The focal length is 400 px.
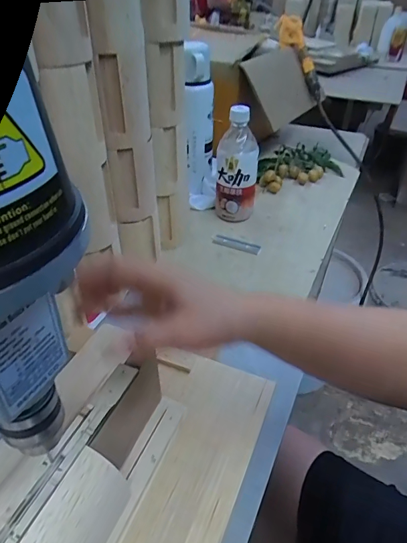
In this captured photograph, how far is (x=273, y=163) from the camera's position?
0.81 m

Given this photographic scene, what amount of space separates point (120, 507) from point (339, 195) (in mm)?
668

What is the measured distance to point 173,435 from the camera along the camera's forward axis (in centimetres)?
35.4

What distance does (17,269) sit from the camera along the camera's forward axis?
0.12m

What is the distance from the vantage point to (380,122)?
95.33 inches

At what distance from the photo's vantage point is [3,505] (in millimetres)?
237

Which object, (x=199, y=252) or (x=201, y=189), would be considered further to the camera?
(x=201, y=189)

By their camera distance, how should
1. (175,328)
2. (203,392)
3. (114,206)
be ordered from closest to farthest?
(175,328), (203,392), (114,206)

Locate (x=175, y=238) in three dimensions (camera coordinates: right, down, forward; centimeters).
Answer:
(-4.3, -5.2, 62.3)

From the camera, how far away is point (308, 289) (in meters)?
0.59

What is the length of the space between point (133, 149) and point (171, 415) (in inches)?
11.89

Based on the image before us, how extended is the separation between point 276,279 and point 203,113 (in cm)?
30.7

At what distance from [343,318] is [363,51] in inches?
68.46

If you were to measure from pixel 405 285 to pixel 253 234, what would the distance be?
46.35 inches

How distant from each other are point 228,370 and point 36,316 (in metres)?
0.27

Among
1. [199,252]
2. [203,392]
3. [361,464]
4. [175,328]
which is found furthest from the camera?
[361,464]

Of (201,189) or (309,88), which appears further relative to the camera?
(309,88)

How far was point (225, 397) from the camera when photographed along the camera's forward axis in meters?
0.39

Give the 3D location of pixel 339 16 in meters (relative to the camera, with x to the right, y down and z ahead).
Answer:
(0.650, -1.222, 1.917)

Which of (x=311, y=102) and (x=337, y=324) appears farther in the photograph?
(x=311, y=102)

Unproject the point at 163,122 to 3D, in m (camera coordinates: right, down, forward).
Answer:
(-0.052, -0.193, 0.518)

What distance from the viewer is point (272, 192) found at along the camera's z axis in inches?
30.38

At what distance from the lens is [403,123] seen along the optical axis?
180.5cm
